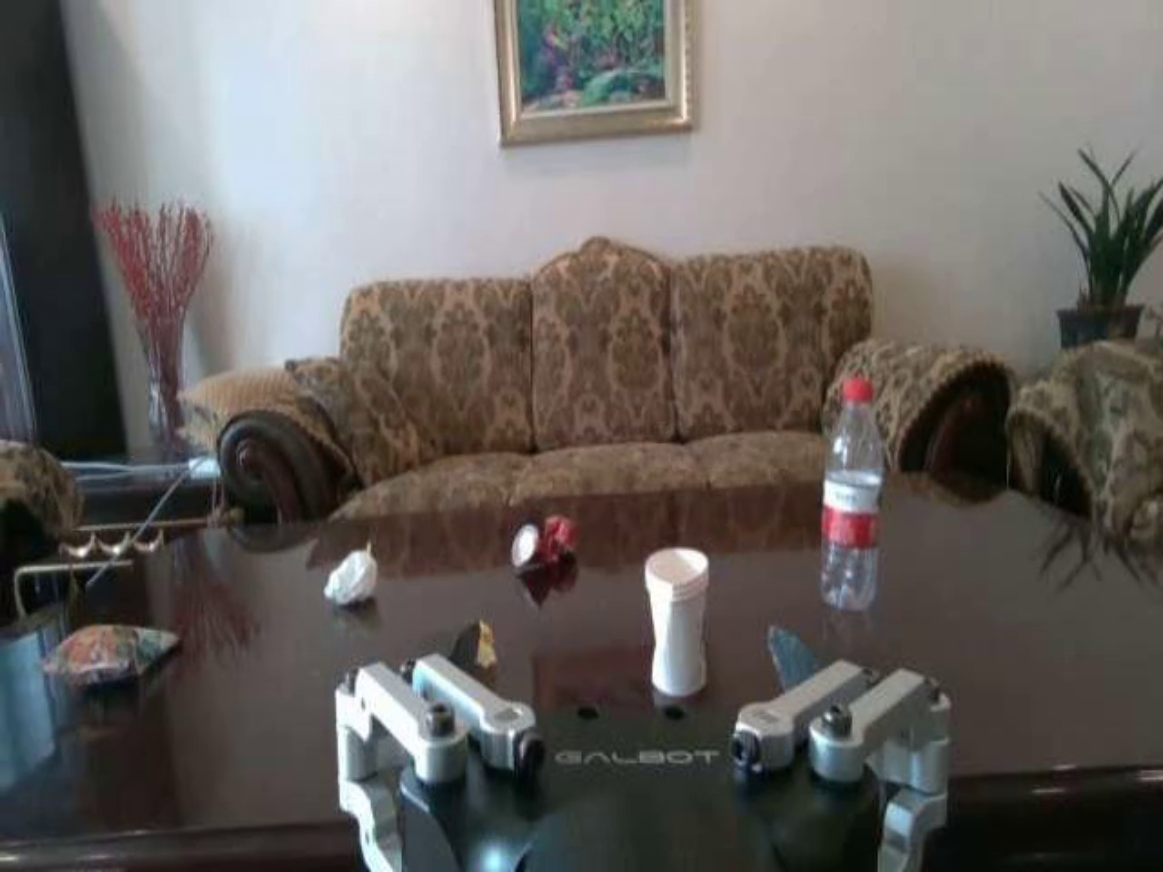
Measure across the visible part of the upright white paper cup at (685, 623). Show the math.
Physical size ≈ 4.9 cm
Edge pixels: (651, 623), (704, 623)
Apparent size = 704 − 651 = 53 px
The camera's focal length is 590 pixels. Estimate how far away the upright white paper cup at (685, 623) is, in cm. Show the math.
Depth = focal length × physical size ÷ apparent size = 590 × 4.9 ÷ 53 = 54.5 cm
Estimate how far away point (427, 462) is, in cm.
206.5
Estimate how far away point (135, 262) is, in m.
2.316
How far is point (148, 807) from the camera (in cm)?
47.5
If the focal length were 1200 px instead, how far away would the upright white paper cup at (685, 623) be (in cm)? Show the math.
Depth = focal length × physical size ÷ apparent size = 1200 × 4.9 ÷ 53 = 110.9 cm
